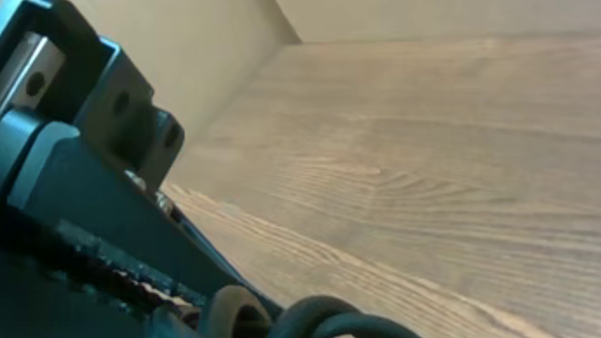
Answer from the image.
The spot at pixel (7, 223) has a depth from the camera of 114 mm.
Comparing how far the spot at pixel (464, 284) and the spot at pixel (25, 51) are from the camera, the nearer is the spot at pixel (25, 51).
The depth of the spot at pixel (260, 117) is 1000 mm.
